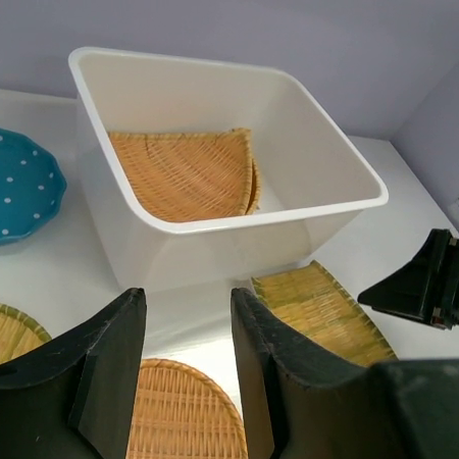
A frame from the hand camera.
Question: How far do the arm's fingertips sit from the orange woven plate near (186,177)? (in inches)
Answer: 16.9

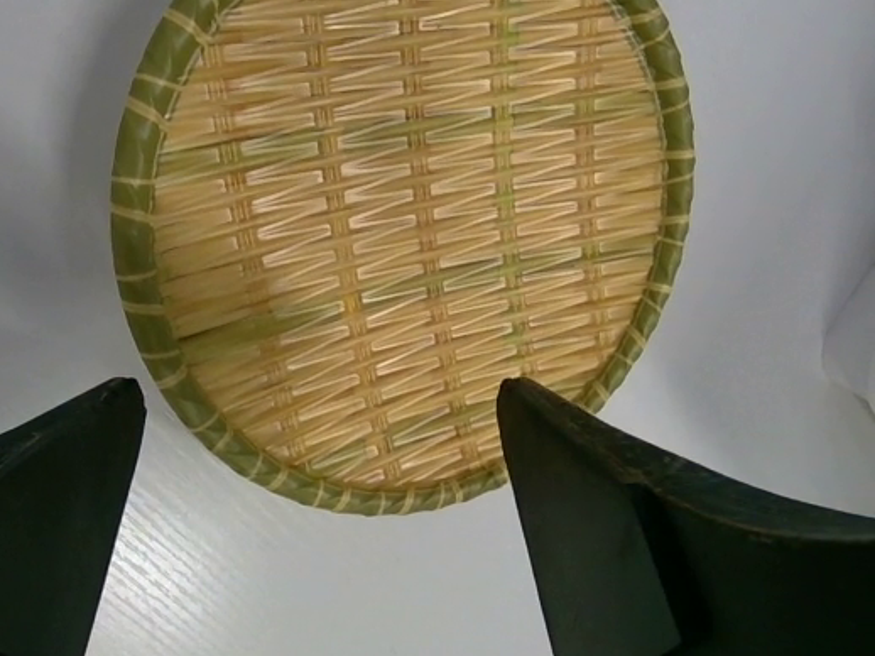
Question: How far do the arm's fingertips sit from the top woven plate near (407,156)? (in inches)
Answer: 2.9

